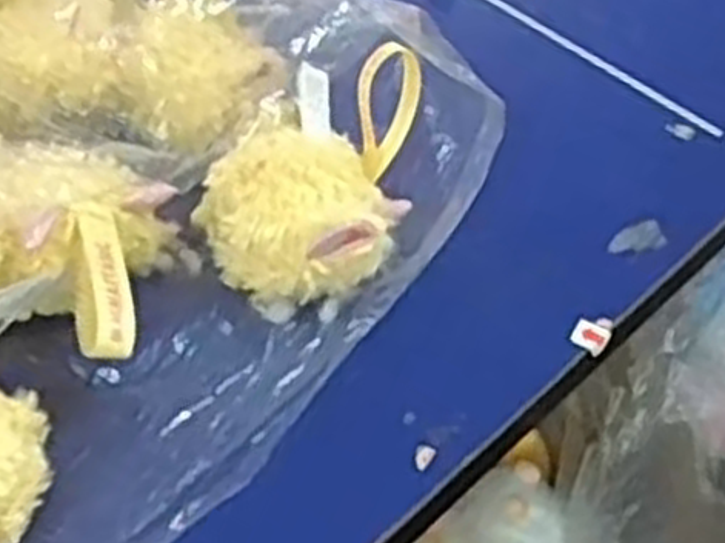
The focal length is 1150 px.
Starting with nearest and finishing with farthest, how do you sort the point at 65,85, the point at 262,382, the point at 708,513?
the point at 262,382 < the point at 65,85 < the point at 708,513

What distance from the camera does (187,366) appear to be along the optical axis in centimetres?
35.4

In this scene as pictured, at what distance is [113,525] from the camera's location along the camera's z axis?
32.0cm

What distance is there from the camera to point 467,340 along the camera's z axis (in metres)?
0.354

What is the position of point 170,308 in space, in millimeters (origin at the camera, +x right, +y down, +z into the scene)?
(-58, 11, 368)

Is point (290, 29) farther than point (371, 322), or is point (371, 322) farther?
point (290, 29)

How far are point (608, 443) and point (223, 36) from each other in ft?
1.251

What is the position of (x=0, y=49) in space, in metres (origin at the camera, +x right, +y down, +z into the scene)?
(-0.114, -0.071, 0.378)

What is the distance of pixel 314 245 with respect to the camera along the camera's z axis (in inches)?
13.65

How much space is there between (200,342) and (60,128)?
3.50 inches

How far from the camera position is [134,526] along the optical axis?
1.050 ft

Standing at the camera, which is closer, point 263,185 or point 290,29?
point 263,185

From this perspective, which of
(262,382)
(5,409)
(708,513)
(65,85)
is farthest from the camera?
(708,513)

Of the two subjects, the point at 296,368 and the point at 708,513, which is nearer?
the point at 296,368

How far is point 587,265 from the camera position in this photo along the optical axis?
37.4 cm

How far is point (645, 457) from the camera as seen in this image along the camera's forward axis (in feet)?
2.193

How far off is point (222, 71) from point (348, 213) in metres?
0.085

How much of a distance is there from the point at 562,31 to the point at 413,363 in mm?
174

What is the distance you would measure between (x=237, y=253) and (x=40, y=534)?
0.093m

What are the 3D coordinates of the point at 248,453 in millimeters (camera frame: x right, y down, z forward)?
(-31, 50, 333)

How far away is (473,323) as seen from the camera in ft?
1.174

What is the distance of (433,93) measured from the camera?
1.245 feet
